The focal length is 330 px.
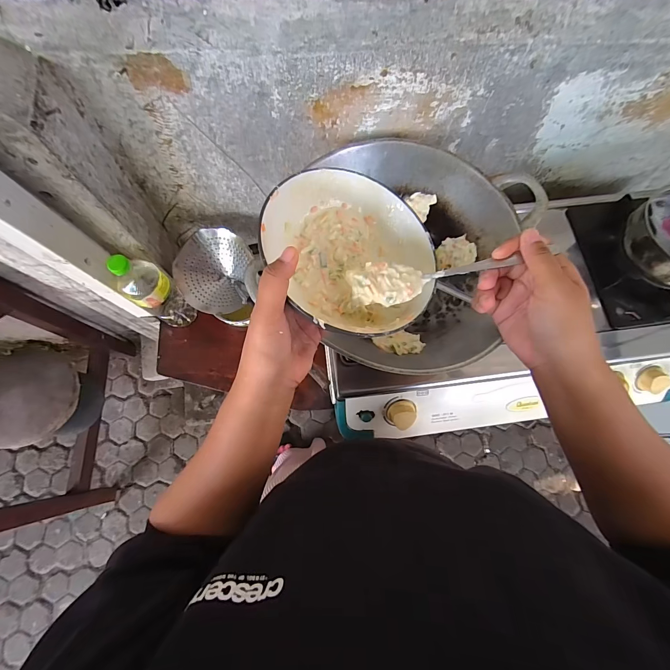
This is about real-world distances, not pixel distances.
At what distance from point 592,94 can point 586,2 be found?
0.428 feet

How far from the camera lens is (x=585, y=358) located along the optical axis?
0.879 feet

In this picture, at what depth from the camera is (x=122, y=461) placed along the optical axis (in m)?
1.35

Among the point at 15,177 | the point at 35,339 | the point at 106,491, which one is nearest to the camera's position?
the point at 15,177

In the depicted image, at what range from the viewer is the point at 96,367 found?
48.10 inches

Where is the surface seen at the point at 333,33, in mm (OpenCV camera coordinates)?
(-2, -378, 412)

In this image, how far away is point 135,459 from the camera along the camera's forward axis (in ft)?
4.52

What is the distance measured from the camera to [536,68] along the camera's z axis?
0.47 meters

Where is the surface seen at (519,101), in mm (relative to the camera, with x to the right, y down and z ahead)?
(289, -367, 516)

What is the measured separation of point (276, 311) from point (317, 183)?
0.15 meters

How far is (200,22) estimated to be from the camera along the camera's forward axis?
0.40 meters

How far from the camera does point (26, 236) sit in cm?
43.3

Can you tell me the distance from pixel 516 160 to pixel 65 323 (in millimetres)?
1331

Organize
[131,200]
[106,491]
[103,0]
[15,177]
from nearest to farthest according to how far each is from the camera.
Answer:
[103,0] → [15,177] → [131,200] → [106,491]

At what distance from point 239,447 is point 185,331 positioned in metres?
0.56

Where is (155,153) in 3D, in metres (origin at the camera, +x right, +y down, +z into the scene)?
(-0.299, -0.302, 0.547)

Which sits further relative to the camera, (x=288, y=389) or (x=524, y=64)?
(x=524, y=64)

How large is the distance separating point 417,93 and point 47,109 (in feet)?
1.60

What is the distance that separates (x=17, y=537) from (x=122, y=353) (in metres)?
0.77

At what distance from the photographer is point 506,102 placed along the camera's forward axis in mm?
517

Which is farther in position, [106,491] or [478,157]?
[106,491]

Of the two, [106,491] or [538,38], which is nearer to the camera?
[538,38]

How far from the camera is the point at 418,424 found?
62.5 cm
